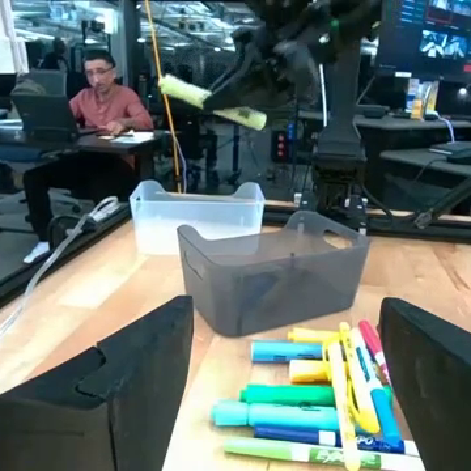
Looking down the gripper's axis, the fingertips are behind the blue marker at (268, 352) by 23.3 centimeters.
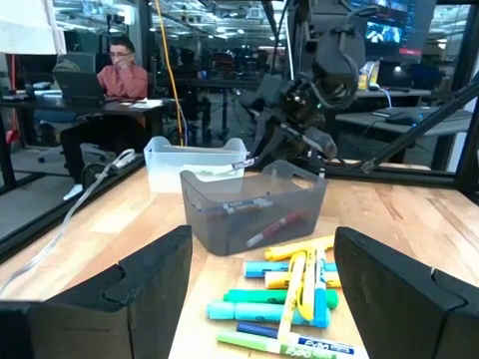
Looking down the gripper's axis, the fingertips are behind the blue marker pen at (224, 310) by 15.8 centimeters.
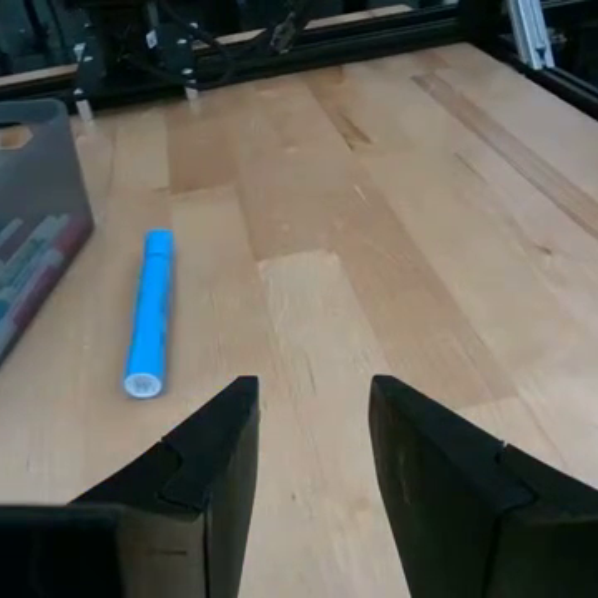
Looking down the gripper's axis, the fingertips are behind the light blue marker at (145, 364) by 12.4 centimeters.
